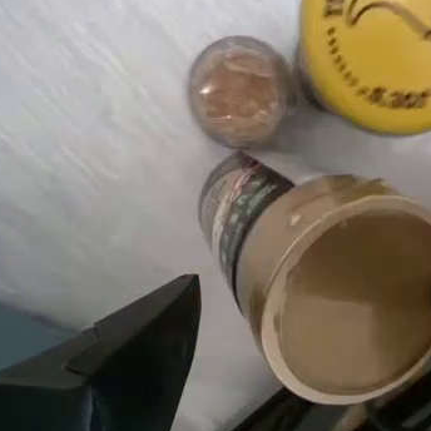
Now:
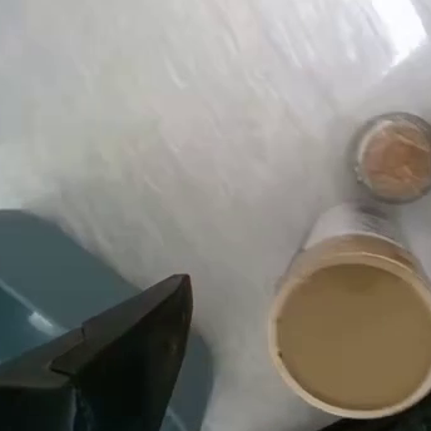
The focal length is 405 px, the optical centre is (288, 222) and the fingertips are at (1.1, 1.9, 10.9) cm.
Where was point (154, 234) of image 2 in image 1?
[15, 240]
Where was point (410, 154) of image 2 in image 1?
[251, 85]
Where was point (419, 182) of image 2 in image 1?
[271, 115]
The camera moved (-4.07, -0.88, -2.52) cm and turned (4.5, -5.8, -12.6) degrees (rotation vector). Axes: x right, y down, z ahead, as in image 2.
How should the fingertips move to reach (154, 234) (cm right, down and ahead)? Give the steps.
Match in image 1: (15, 240)
Lens distortion: small
Without the rotation = (15, 240) rotated by (-4.5, 5.8, 12.6) degrees = (70, 217)
Disparity in x = 70 − 154 = -84 px
Pixels from centre = 70 − 288 = -218 px
Depth = (focal length × move right − pixels from centre × move ahead) / disparity = (405 × (-4.07) − (-218) × (-2.52)) / (-84) = (-1648.35 − 549.36) / (-84) = -2197.71 / (-84) = 26.2 cm
Right of the camera = (x − centre x) × depth / focal length = (154 − 288) × 26.2 / 405 = -8.7 cm
Down from the camera = (y − centre y) × depth / focal length = (234 − 222) × 26.2 / 405 = 0.8 cm
From the fingertips = (right, down, depth) − fingertips = (-8.7, 0.8, 26.2) − (1.1, 1.9, 10.9) = (-9.8, -1.1, 15.3) cm
Would closing now pinch that exact spot? no
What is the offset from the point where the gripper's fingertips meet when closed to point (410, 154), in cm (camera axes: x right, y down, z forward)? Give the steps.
Match in image 1: (251, 85)
Lens distortion: small
Without the rotation = (251, 85) rotated by (-4.5, 5.8, 12.6) degrees = (319, 119)
Disparity in x = 319 − 410 = -91 px
Pixels from centre = 319 − 288 = 31 px
Depth = (focal length × move right − pixels from centre × move ahead) / disparity = (405 × (-4.07) − 31 × (-2.52)) / (-91) = (-1648.35 − (-78.12)) / (-91) = -1570.23 / (-91) = 17.3 cm
Right of the camera = (x − centre x) × depth / focal length = (410 − 288) × 17.3 / 405 = 5.2 cm
Down from the camera = (y − centre y) × depth / focal length = (154 − 222) × 17.3 / 405 = -2.9 cm
From the fingertips = (right, down, depth) − fingertips = (5.2, -2.9, 17.3) − (1.1, 1.9, 10.9) = (4.1, -4.8, 6.4) cm
Would closing now pinch that exact spot? no
